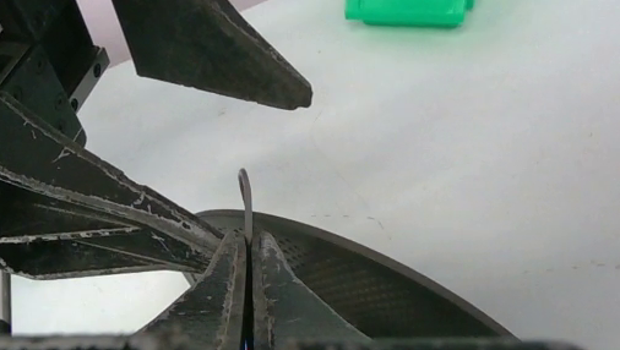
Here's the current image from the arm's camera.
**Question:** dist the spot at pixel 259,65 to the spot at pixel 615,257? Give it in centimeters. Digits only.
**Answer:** 29.5

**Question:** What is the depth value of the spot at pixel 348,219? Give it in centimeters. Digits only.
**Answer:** 42.4

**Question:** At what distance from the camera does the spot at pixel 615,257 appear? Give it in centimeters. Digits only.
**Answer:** 36.9

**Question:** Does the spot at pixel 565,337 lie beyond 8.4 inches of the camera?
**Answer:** yes

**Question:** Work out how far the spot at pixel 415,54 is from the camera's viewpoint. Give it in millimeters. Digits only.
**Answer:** 543

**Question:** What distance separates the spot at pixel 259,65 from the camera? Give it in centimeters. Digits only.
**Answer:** 19.6

